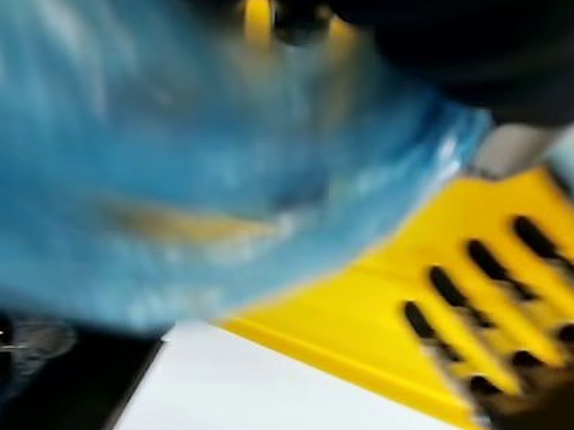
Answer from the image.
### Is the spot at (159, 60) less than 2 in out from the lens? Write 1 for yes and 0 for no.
0

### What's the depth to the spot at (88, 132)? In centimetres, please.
11 cm

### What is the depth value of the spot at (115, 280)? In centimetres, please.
14 cm

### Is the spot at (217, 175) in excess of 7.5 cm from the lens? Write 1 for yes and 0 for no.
1

